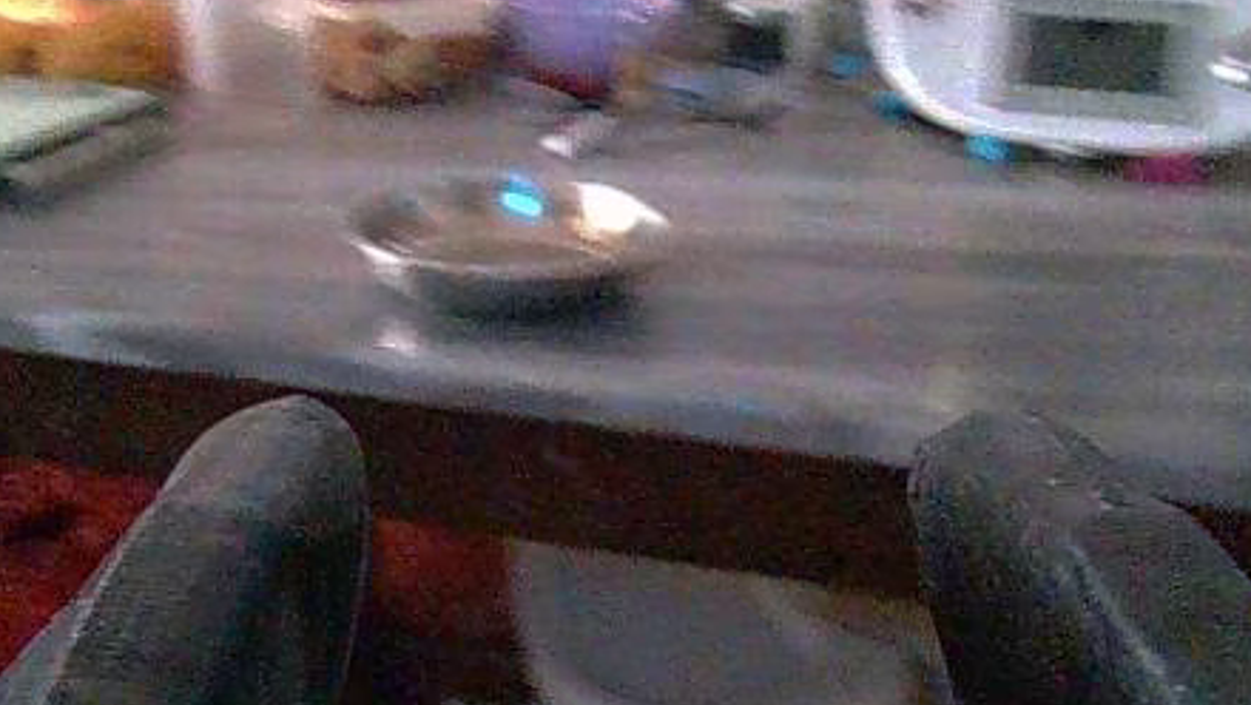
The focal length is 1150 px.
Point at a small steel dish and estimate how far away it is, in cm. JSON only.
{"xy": [507, 240], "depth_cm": 50.3}
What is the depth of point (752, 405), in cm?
37.4
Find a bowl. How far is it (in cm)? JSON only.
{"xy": [575, 27], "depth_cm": 78.0}
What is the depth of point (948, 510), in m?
0.092
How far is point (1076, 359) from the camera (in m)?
0.403
